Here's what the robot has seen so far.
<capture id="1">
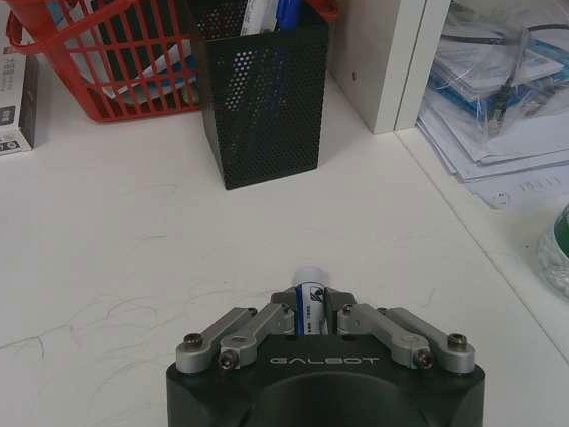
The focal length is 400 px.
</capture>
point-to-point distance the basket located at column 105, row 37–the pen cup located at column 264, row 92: 12.6 centimetres
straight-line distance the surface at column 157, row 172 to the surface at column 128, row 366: 14.4 centimetres
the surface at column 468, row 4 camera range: 44.5 centimetres
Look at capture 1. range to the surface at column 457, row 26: 35.5 centimetres
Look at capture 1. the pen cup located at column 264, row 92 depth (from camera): 23.7 centimetres
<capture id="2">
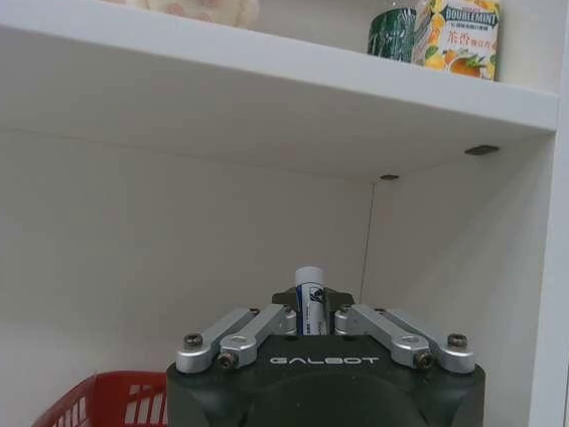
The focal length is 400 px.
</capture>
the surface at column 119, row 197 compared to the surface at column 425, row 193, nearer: the surface at column 425, row 193
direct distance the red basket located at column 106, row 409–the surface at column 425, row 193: 32.9 centimetres
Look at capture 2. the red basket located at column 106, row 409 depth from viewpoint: 34.6 centimetres
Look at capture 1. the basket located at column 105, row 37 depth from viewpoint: 27.1 centimetres
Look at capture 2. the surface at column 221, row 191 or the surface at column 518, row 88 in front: the surface at column 518, row 88
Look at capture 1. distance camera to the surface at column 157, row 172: 29.7 centimetres
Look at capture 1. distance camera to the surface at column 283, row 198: 28.0 centimetres
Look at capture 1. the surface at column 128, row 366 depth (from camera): 20.4 centimetres
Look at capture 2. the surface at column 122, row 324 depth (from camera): 38.1 centimetres
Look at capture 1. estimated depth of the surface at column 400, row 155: 31.0 centimetres
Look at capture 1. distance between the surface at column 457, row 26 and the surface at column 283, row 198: 23.9 centimetres
